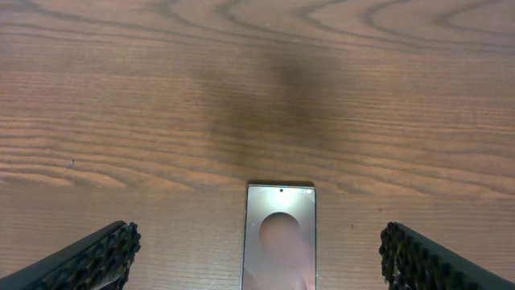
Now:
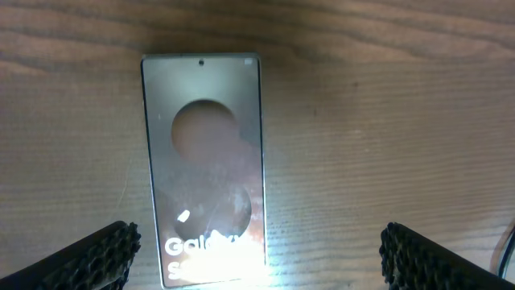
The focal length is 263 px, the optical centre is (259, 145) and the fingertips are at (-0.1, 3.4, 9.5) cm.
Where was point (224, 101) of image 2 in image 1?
[292, 214]
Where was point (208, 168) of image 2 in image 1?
[279, 259]
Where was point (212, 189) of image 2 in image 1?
[280, 274]
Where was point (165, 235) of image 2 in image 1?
out of view
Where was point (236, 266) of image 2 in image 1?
out of view
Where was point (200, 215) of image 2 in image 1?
out of view
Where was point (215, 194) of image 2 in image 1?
[282, 278]
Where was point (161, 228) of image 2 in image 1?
out of view
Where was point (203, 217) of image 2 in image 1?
out of view
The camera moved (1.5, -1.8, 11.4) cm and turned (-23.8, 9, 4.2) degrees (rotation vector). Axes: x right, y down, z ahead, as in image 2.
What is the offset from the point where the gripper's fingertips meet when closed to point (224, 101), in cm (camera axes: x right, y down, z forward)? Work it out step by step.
Match in image 1: (292, 214)
Lens distortion: small
Corrected for the turn = (292, 214) rotated by (23.8, -9, -4.2) degrees = (251, 102)
Shift in x = 251 − 224 = 27 px
Pixels from centre = 251 − 259 = -8 px
Depth = (focal length × move right − pixels from centre × move ahead) ÷ shift = (263 × 1.5 − (-8) × 11.4) ÷ 27 = (394.5 − (-91.2)) ÷ 27 = 485.7 ÷ 27 = 18.0 cm
Right of the camera = (x − centre x) × depth ÷ focal length = (224 − 259) × 18.0 ÷ 263 = -2.4 cm
Down from the camera = (y − centre y) × depth ÷ focal length = (101 − 145) × 18.0 ÷ 263 = -3.0 cm
From the fingertips = (right, down, depth) − fingertips = (-2.4, -3.0, 18.0) − (-0.1, 3.4, 9.5) = (-2.3, -6.4, 8.5) cm
Would closing now pinch that exact spot? no
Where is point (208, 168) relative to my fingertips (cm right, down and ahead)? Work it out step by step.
Match in image 1: (279, 259)
Lens distortion: small
Corrected for the turn = (279, 259) rotated by (23.8, -9, -4.2) degrees = (241, 143)
Shift in x = 241 − 208 = 33 px
Pixels from centre = 241 − 259 = -18 px
Depth = (focal length × move right − pixels from centre × move ahead) ÷ shift = (263 × 1.5 − (-18) × 11.4) ÷ 33 = (394.5 − (-205.2)) ÷ 33 = 599.7 ÷ 33 = 18.2 cm
Right of the camera = (x − centre x) × depth ÷ focal length = (208 − 259) × 18.2 ÷ 263 = -3.5 cm
Down from the camera = (y − centre y) × depth ÷ focal length = (168 − 145) × 18.2 ÷ 263 = 1.6 cm
From the fingertips = (right, down, depth) − fingertips = (-3.5, 1.6, 18.2) − (-0.1, 3.4, 9.5) = (-3.4, -1.8, 8.7) cm
Would closing now pinch that exact spot? no
